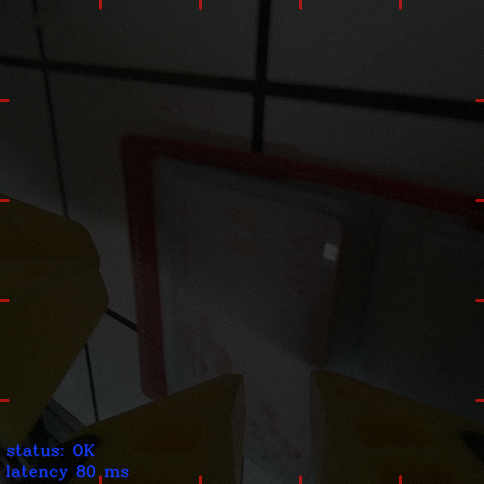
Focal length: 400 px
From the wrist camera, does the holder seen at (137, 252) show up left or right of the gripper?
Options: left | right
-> left
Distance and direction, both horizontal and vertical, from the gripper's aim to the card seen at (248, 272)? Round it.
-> left 1 cm; up 2 cm
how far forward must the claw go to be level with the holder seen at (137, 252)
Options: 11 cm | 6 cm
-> 6 cm
